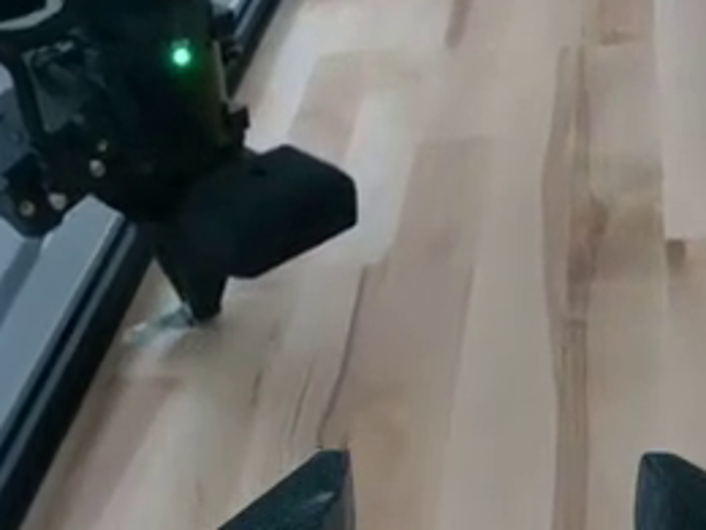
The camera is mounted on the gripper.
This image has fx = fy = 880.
Between pixel (386, 161) and pixel (1, 474), the greater distance from the camera belongs to pixel (386, 161).
Pixel (541, 183) appears at a camera distance of 0.446 m.
The photo places pixel (340, 50) at a depth of 0.603 m.
The straight-line distance between pixel (1, 474) and pixel (395, 487) is 0.176 m.
Of pixel (395, 487) and pixel (305, 148), the camera is closer to pixel (395, 487).
In camera coordinates, pixel (319, 218) has a depth of 0.340 m.
The vector from pixel (541, 183) to pixel (319, 218) has a length of 0.153 m.
The direct distance between pixel (386, 161) and pixel (340, 50) works out to 0.139 m.
